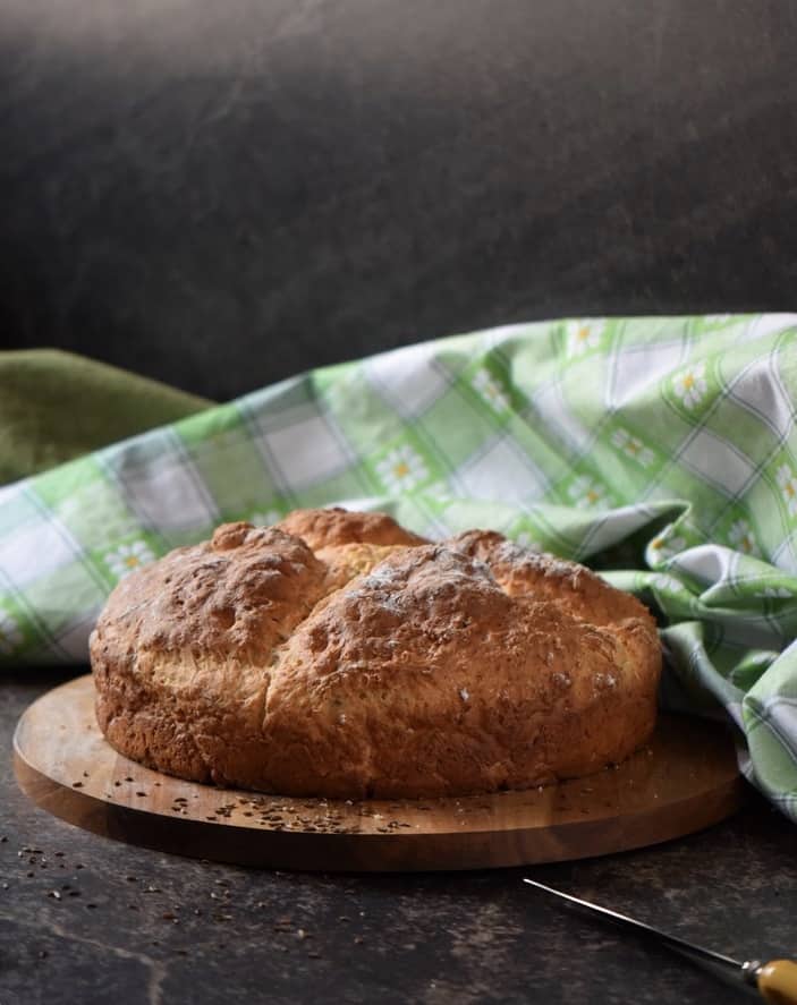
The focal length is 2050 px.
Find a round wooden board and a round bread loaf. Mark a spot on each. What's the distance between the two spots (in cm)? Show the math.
Round wooden board: at (371, 828), depth ~ 74.8 cm
Round bread loaf: at (372, 664), depth ~ 77.8 cm
Offset in the image plane ~ 5.8 cm
Depth offset = 77.8 - 74.8 = 3.0 cm
Straight-line distance = sqrt(offset in the image plane**2 + depth offset**2) = sqrt(5.8**2 + 3.0**2) = 6.5 cm
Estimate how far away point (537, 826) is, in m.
0.751
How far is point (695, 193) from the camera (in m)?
1.002
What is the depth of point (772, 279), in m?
0.979
